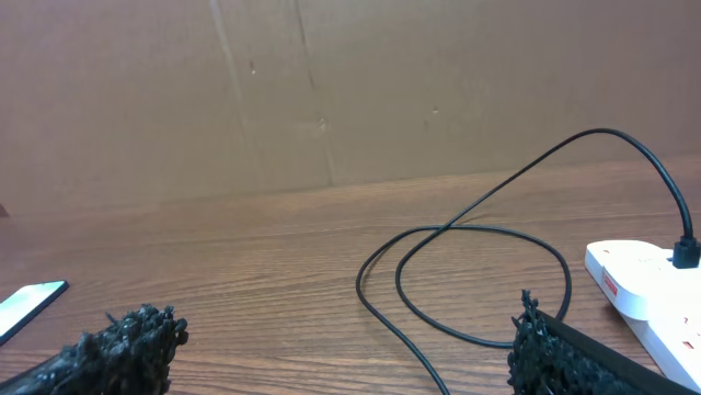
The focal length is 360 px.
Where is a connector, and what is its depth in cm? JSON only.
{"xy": [687, 248], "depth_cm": 25.5}
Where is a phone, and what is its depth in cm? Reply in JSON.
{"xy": [25, 303], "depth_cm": 47.1}
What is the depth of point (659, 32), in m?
0.478
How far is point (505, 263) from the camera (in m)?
0.387
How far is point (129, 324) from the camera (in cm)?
7.7
